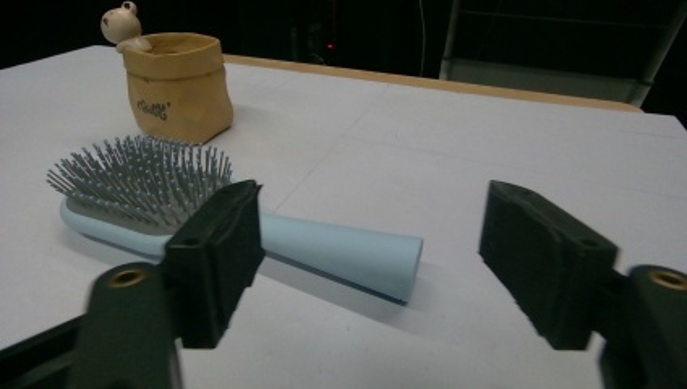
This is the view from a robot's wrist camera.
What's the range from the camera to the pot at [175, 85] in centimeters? 27.0 cm
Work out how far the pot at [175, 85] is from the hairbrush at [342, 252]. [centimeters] 19.8 cm
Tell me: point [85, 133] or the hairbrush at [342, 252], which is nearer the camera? The hairbrush at [342, 252]
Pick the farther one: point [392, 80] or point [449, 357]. Point [392, 80]
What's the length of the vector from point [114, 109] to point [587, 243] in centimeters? 42.9 cm
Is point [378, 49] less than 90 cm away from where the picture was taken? Nope
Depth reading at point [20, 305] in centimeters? 17.0 cm
